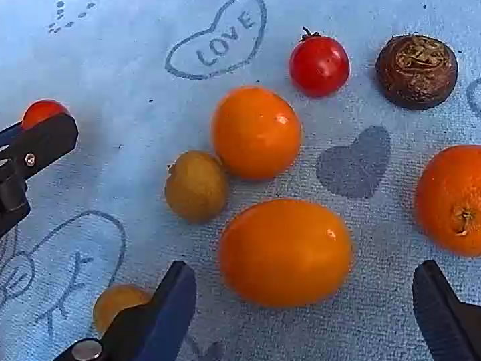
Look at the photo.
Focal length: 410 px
Measuring in pixels up from the bottom edge of the photo, is the wrinkled dark fruit at (416, 71) at a greater height than the small tan fruit at (196, 187)?
(a) yes (b) no
a
Scanning the image column by column from right to left, which do you reach first, the oval orange at (283, 253) or the wrinkled dark fruit at (416, 71)?
(a) the oval orange (b) the wrinkled dark fruit
b
If this photo were mirrored by mistake, on which side of the small tan fruit at (196, 187) would the oval orange at (283, 253) appear, right or left?
(a) left (b) right
a
Looking at a see-through print of this image from behind, is the small tan fruit at (196, 187) to the right or left of the wrinkled dark fruit at (416, 71)?
(a) right (b) left
a
In standard image coordinates, where y grows downward, which of the small tan fruit at (196, 187) or the wrinkled dark fruit at (416, 71) has the larger y value?
(a) the wrinkled dark fruit (b) the small tan fruit
b
